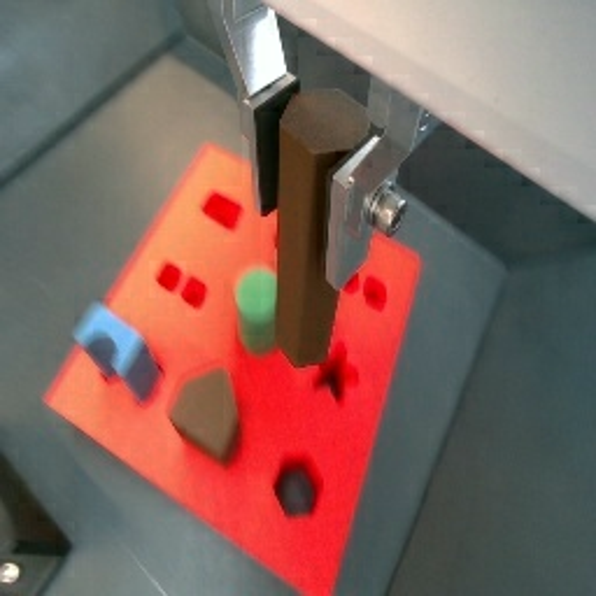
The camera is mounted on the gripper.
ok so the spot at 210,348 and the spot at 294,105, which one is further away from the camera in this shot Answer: the spot at 210,348
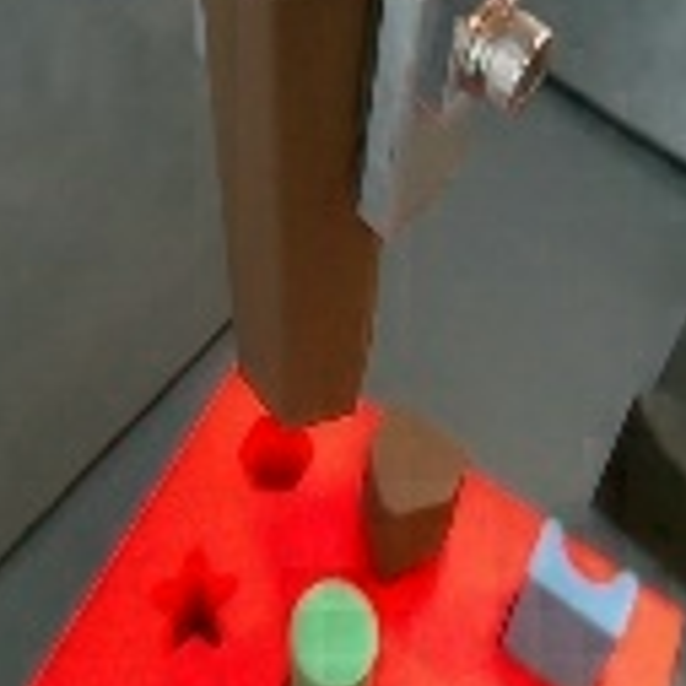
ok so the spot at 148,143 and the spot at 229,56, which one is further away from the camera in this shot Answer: the spot at 148,143
